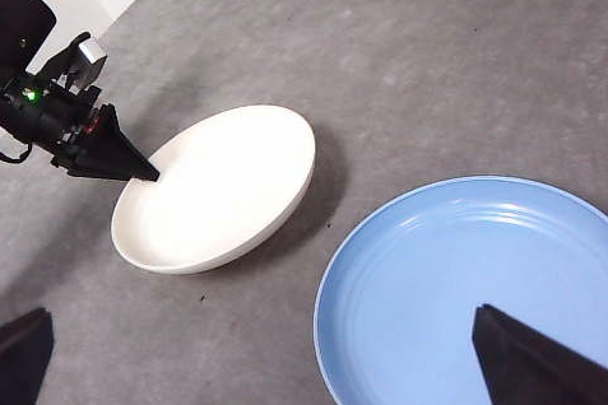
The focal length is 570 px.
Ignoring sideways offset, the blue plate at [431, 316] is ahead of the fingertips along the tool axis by 22 cm.
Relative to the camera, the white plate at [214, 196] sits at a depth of 53 cm.
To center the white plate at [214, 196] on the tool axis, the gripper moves 4 cm left and 13 cm down.
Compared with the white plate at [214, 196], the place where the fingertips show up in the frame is lower.
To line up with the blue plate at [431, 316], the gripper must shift right.
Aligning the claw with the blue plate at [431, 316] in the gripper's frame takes 11 cm right and 14 cm down.
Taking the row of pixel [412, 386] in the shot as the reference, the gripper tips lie above it.
